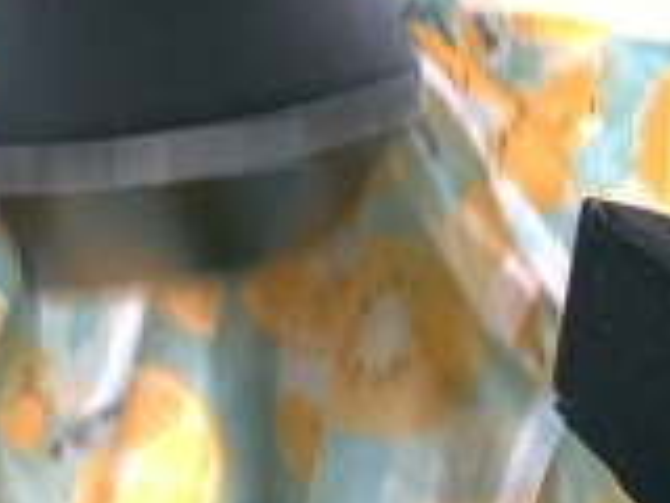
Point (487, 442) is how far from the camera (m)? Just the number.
0.210

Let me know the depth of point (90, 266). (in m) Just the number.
0.200

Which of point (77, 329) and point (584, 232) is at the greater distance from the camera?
point (77, 329)

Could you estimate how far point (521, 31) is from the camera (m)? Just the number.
0.284

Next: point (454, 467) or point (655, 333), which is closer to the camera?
point (655, 333)

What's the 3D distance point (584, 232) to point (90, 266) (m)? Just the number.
0.127

